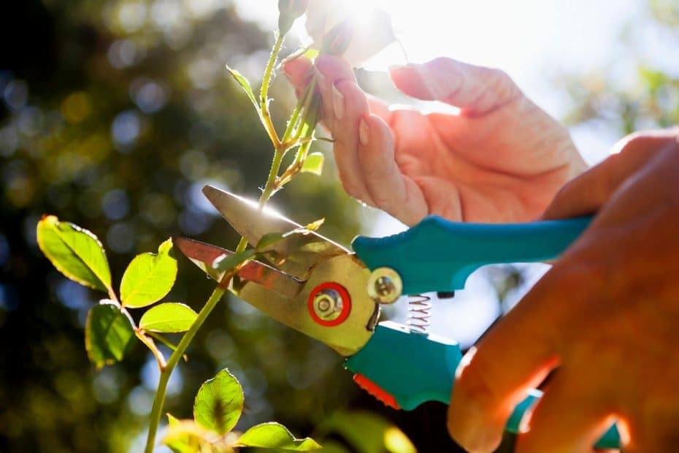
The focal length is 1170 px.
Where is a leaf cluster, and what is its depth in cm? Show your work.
Position in the image: (133, 291)
Edge pixels: (41, 220), (168, 343)
Span in pixels = sqrt((168 - 41)^2 + (343 - 220)^2) = 177 px
Real span: about 5.7 cm
Distance from the camera = focal length * real span / span in pixels = 1170 * 5.7 / 177 = 37.7 cm
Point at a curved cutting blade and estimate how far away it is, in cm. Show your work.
Position in the image: (273, 222)
Edge pixels: (203, 191), (344, 254)
Span in pixels = sqrt((344 - 203)^2 + (254 - 191)^2) = 154 px
Real span: about 6.0 cm
Distance from the camera = focal length * real span / span in pixels = 1170 * 6.0 / 154 = 45.6 cm
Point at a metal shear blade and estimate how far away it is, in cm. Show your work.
Position in the image: (299, 295)
Edge pixels: (175, 242), (375, 321)
Span in pixels = sqrt((375 - 175)^2 + (321 - 242)^2) = 215 px
Real span: about 8.5 cm
Distance from the camera = focal length * real span / span in pixels = 1170 * 8.5 / 215 = 46.3 cm
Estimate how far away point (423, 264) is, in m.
0.425
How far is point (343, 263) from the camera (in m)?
0.466
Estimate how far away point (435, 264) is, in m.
0.420
